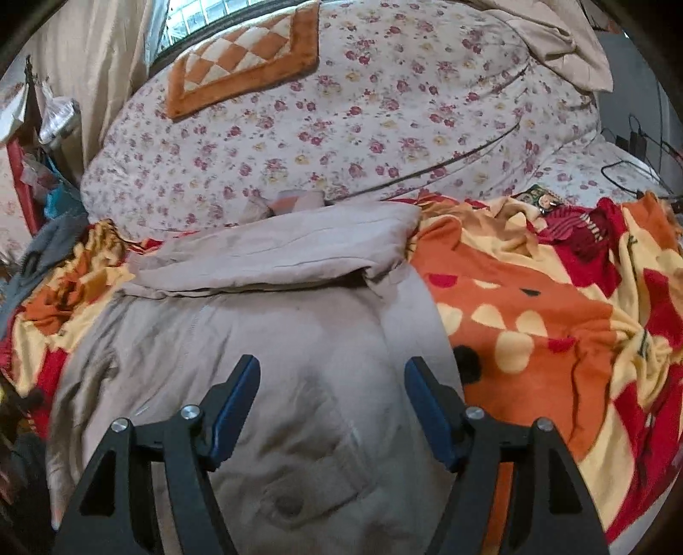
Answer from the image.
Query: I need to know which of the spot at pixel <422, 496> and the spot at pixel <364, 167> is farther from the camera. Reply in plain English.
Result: The spot at pixel <364, 167> is more distant.
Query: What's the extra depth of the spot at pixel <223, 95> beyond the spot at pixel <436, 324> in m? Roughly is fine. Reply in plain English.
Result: About 0.26 m further away.
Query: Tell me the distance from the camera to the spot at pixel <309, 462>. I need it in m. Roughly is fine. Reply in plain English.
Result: Its depth is about 0.13 m.
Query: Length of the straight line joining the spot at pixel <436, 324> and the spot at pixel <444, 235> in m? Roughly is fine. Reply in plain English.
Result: Looks like 0.13 m.
